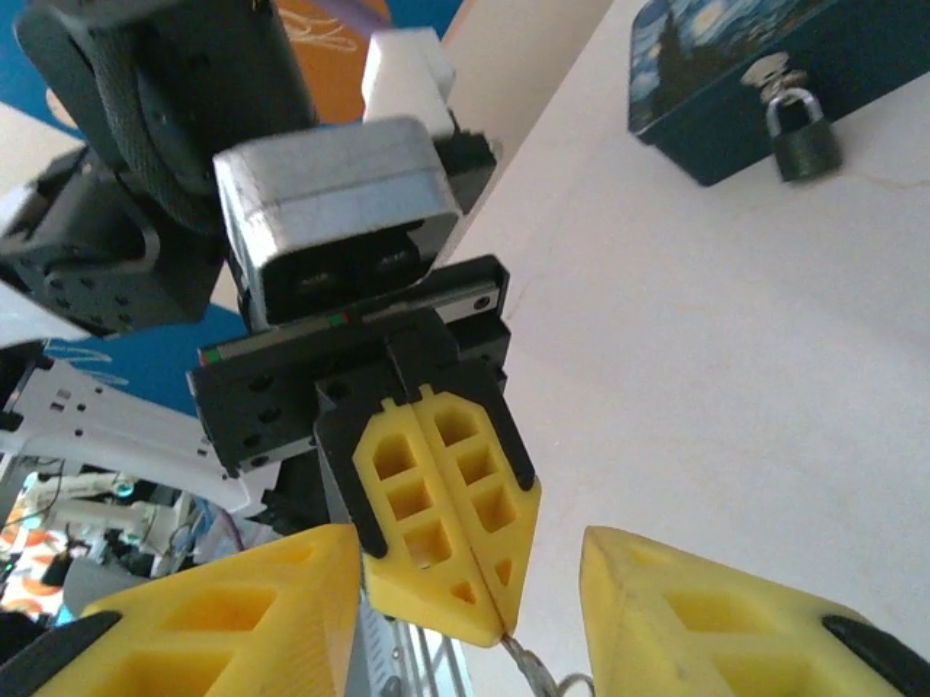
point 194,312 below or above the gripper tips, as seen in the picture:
Above
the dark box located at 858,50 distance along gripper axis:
266 millimeters
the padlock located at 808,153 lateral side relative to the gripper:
Right
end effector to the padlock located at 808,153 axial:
265 millimeters
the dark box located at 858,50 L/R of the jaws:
Right
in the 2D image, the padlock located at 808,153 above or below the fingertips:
Above
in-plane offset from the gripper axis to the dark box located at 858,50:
Right by 202 millimeters, up by 80 millimeters
